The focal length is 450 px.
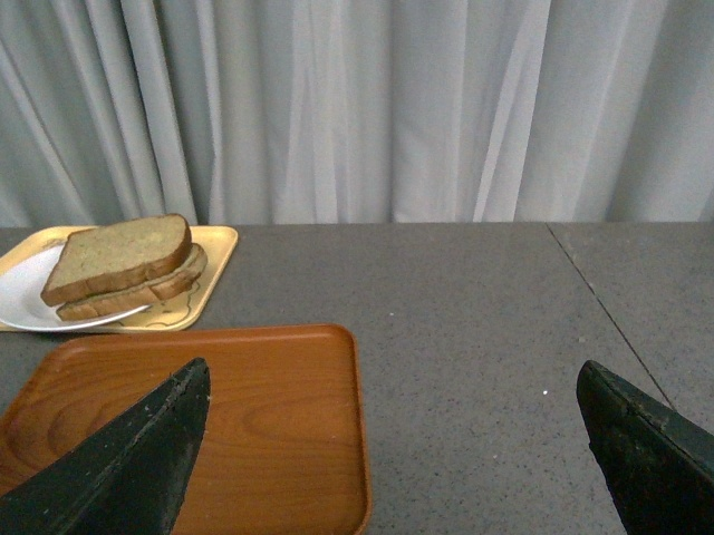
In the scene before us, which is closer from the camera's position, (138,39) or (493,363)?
(493,363)

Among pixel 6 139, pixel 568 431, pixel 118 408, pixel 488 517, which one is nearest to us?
pixel 488 517

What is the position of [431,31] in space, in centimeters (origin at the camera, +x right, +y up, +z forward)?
(8.6, 28.3, 51.7)

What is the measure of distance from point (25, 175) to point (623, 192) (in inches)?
36.15

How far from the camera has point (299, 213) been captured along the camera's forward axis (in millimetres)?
676

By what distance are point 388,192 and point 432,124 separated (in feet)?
0.428

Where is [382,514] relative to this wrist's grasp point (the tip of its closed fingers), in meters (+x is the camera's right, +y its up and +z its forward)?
(0.010, -0.150, 0.214)

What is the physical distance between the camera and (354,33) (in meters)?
0.547

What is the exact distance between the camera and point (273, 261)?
0.608 m

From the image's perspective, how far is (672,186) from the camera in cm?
63.5

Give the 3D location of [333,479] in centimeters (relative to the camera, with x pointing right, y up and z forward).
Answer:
(-1.8, -15.8, 33.6)

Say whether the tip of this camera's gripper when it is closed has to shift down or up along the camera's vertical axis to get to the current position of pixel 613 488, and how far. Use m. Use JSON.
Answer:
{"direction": "down", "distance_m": 0.020}

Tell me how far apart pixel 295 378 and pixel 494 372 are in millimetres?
192

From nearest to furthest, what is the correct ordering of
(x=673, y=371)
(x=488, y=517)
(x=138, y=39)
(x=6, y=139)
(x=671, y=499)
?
1. (x=671, y=499)
2. (x=488, y=517)
3. (x=673, y=371)
4. (x=138, y=39)
5. (x=6, y=139)

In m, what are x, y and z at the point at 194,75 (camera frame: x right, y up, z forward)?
(-0.213, 0.260, 0.579)

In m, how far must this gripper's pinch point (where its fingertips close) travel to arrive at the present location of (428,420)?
0.304

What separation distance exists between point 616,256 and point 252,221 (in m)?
0.534

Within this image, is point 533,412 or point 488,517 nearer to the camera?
point 488,517

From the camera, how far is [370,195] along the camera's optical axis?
679mm

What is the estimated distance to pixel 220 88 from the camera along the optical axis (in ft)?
1.895

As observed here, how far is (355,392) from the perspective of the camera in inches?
15.95

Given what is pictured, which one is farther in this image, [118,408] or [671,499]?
[118,408]

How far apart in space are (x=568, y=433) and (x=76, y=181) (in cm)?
73.4

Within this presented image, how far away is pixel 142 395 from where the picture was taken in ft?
1.346

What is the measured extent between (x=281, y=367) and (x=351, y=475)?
13.4cm

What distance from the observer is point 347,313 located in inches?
19.96

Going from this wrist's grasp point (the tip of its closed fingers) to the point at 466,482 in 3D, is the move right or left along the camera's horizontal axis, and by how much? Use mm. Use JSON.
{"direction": "right", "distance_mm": 75}
